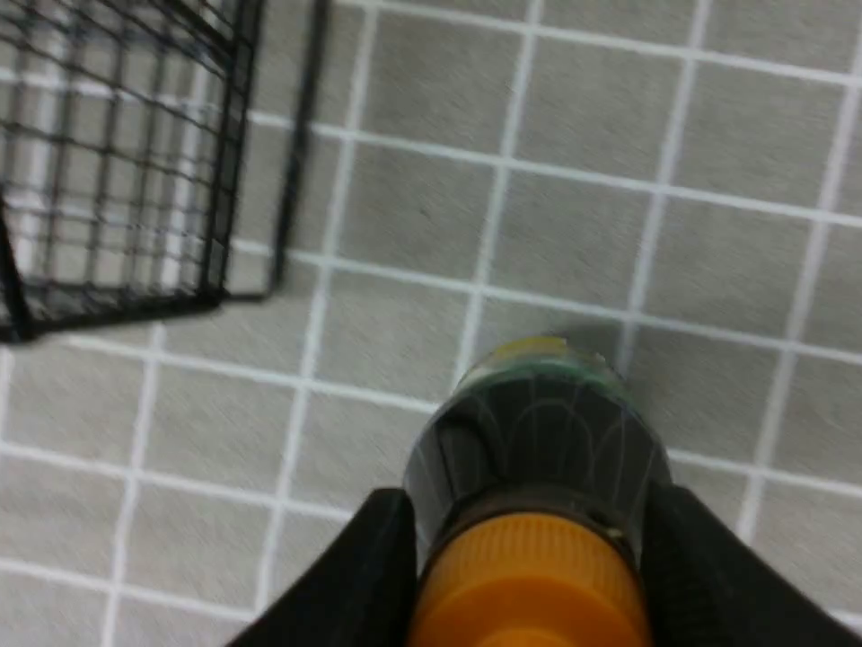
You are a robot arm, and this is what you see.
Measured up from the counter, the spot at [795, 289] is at 0mm.
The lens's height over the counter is 258mm.
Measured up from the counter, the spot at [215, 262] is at 42mm.
